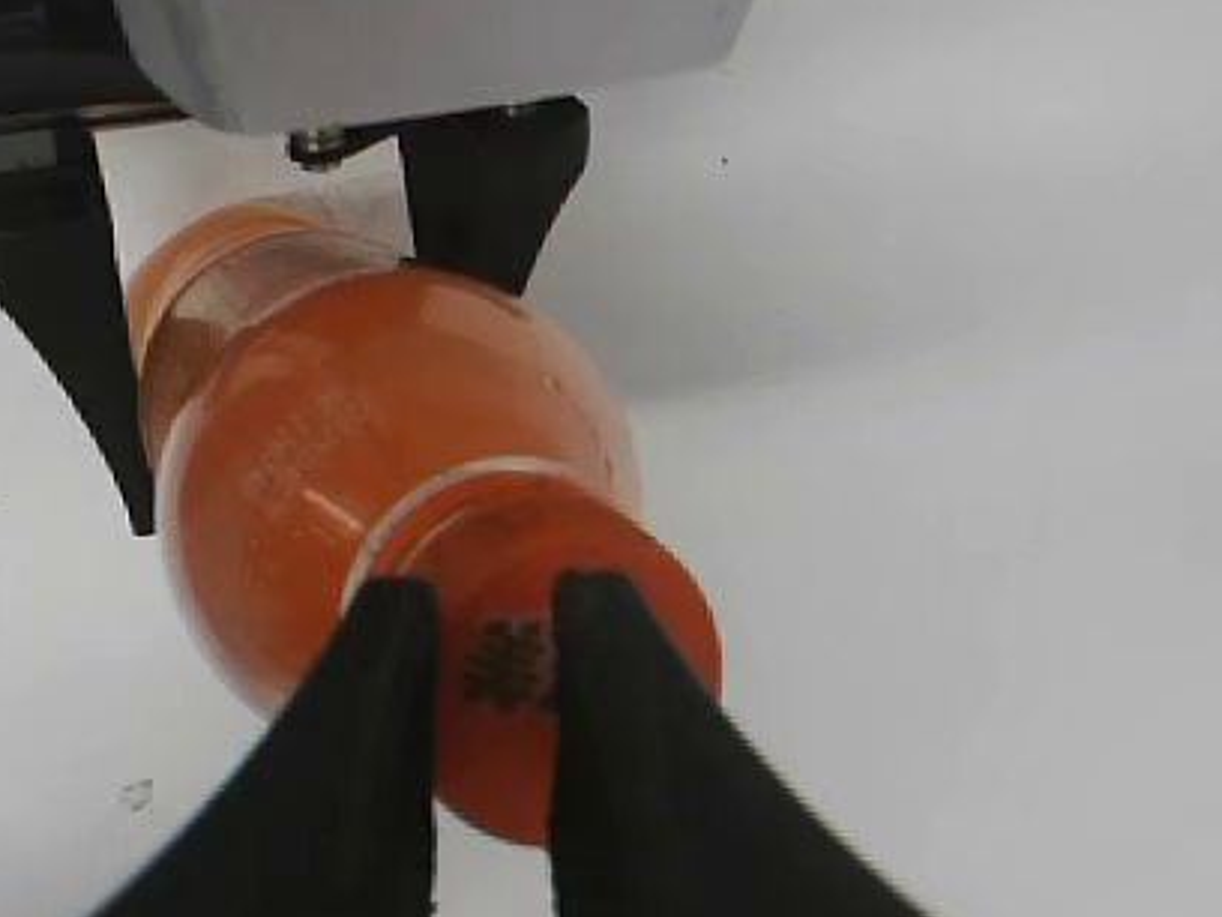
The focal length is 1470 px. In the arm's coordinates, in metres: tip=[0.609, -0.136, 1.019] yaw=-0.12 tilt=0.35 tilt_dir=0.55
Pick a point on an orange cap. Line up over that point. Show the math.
Orange cap: at (501, 540)
Going straight down, the gripper lands at: (504, 697)
Offset right in the picture ≈ 0.002 m
Offset up in the picture ≈ 0.011 m
Picture right, in the arm's axes = (cos(yaw), sin(yaw)) = (cos(-0.12), sin(-0.12)) = (0.993, -0.120)
Picture up, in the arm's axes = (-sin(yaw), cos(yaw)) = (0.120, 0.993)
Move = offset right × picture right + offset up × picture up = 0.002 × (0.993, -0.120) + 0.011 × (0.120, 0.993) = (0.003, 0.011) m
New position = tip + move = (0.609, -0.136) + (0.003, 0.011) = (0.612, -0.125) m
Length of the move = √(0.003² + 0.011²) = 0.011 m
Already lined up (within 0.02 m)? 0.011 < 0.02, so yes
